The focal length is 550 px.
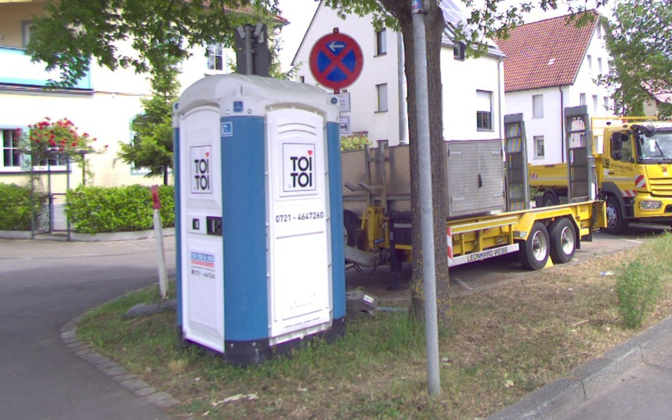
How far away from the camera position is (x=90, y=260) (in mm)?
11969

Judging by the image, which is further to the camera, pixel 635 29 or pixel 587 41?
pixel 587 41

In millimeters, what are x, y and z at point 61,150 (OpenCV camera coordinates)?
(-6920, -1486, 14514)

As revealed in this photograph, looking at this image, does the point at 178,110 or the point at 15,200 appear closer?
the point at 178,110

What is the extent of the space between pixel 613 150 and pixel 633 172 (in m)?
0.81

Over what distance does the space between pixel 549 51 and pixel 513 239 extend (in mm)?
35688

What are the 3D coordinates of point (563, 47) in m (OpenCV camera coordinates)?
(16.84, -11.49, 38.39)

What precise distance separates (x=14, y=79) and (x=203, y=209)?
14183 millimetres

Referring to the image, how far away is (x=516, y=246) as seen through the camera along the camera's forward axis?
819 cm

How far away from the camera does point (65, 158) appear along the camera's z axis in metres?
14.8

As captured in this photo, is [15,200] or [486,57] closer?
[15,200]

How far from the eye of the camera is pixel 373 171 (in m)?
8.24

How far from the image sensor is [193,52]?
7.87 metres

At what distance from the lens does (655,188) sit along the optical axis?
39.8 feet

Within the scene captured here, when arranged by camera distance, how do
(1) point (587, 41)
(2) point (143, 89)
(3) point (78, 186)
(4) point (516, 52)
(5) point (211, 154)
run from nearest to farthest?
(5) point (211, 154) → (3) point (78, 186) → (2) point (143, 89) → (1) point (587, 41) → (4) point (516, 52)

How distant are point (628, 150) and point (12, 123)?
1672 cm

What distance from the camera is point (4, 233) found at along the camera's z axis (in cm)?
1548

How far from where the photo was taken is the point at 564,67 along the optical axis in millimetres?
37000

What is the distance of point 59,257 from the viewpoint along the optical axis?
12.7 meters

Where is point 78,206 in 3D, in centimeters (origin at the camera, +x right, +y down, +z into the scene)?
(-661, -12, 1488)

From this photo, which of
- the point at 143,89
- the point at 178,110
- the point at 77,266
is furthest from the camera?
the point at 143,89

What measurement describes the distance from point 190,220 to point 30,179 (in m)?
12.4

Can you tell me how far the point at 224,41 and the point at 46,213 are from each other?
805 cm
